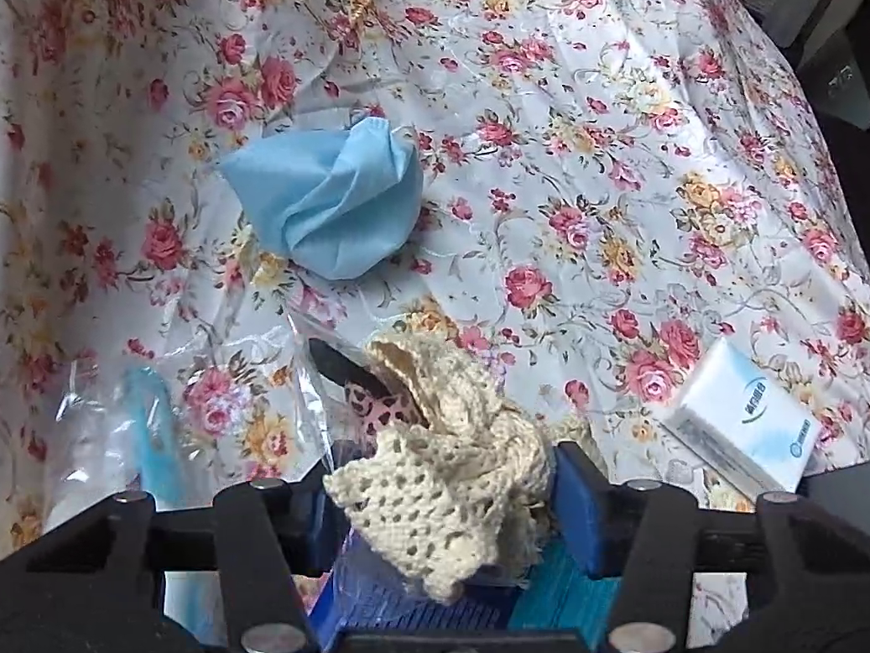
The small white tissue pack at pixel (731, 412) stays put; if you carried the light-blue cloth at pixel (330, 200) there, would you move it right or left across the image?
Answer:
Right
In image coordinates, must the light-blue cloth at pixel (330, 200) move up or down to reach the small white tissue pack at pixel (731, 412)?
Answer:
Down
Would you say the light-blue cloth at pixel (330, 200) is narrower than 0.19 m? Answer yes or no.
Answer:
Yes
